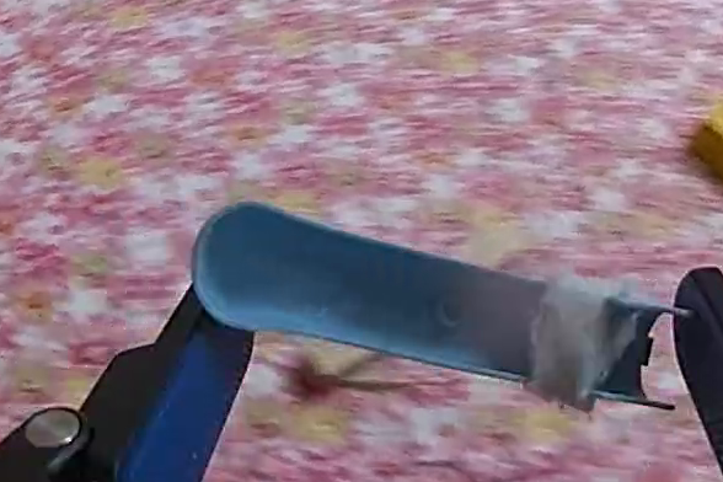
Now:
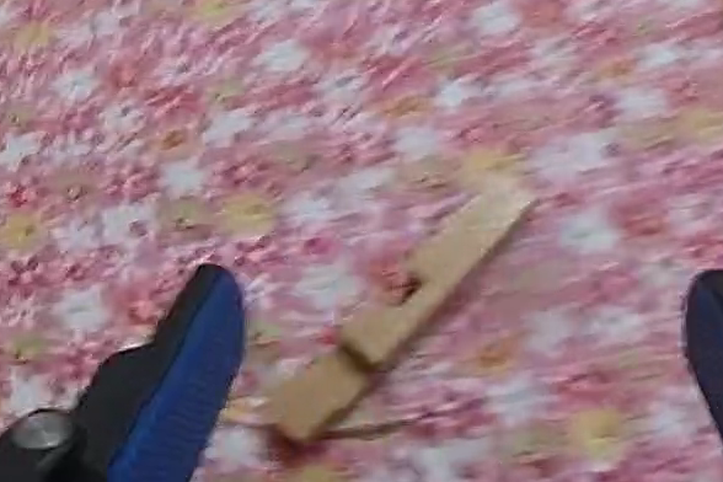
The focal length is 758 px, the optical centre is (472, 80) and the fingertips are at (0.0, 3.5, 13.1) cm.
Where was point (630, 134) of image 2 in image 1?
[597, 219]
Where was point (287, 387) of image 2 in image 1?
[321, 339]
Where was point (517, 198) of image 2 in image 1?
[508, 244]
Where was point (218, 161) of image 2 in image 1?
[280, 161]
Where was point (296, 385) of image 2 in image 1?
[329, 338]
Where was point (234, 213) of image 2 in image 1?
[288, 203]
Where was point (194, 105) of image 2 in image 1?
[268, 112]
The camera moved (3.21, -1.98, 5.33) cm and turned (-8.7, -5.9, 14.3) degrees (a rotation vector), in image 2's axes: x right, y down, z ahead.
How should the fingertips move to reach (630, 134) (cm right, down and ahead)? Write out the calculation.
Same point in image 1: (597, 219)
Lens distortion: small
Corrected for the turn = (597, 219) rotated by (8.7, 5.9, -14.3) degrees = (693, 60)
Disparity in y = 60 - 134 = -74 px
Pixels from centre = 60 - 80 = -20 px
Depth = (focal length × move down - pixels from centre × move ahead) / disparity = (758 × (-1.98) - (-20) × 5.33) / (-74) = (-1500.84 - (-106.6)) / (-74) = -1394.24 / (-74) = 18.8 cm
Right of the camera = (x - centre x) × depth / focal length = (630 - 472) × 18.8 / 758 = 3.9 cm
Down from the camera = (y - centre y) × depth / focal length = (134 - 80) × 18.8 / 758 = 1.3 cm
Offset = (right, down, depth) - fingertips = (3.9, 1.3, 18.8) - (0.0, 3.5, 13.1) = (3.9, -2.2, 5.7) cm
If I closed now, would that point be between the fingertips? no
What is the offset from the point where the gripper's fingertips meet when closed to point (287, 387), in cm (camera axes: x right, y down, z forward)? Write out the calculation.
Same point in image 1: (321, 339)
Lens distortion: large, but it has little effect on this depth
Corrected for the turn = (321, 339) rotated by (8.7, 5.9, -14.3) degrees = (456, 233)
Disparity in x = 456 - 287 = 169 px
Pixels from centre = 456 - 472 = -16 px
Depth = (focal length × move right - pixels from centre × move ahead) / disparity = (758 × 3.21 - (-16) × 5.33) / 169 = (2433.18 - (-85.28)) / 169 = 2518.46 / 169 = 14.9 cm
Right of the camera ≈ -4.0 cm
Down from the camera ≈ 6.6 cm
Offset = (right, down, depth) - fingertips = (-4.0, 6.6, 14.9) - (0.0, 3.5, 13.1) = (-4.0, 3.1, 1.8) cm
If I closed now, would that point be between the fingertips? no
